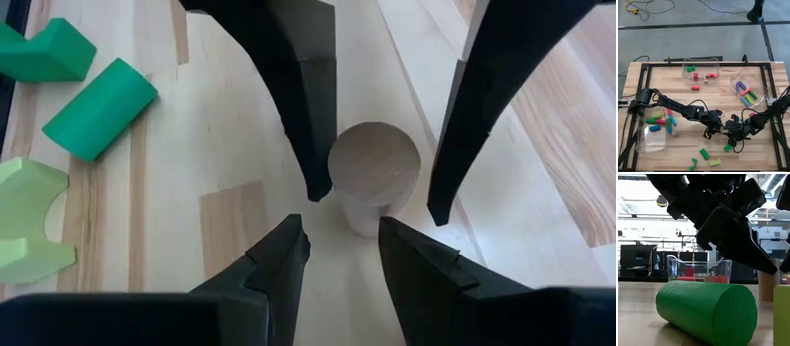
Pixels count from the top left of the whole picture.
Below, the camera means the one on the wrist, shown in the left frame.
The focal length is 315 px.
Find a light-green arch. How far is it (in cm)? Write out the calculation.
Position in the image: (29, 216)
Edges: (38, 161), (38, 280)
Size in the image = 280 - 161 = 119 px
Physical size ~ 6.5 cm
Depth = focal length * physical size / size in the image = 315 * 6.5 / 119 = 17.2 cm
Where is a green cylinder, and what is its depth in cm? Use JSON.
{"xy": [99, 108], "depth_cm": 18.1}
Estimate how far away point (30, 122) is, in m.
0.220
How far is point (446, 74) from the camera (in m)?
0.177
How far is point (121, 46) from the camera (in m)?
0.232
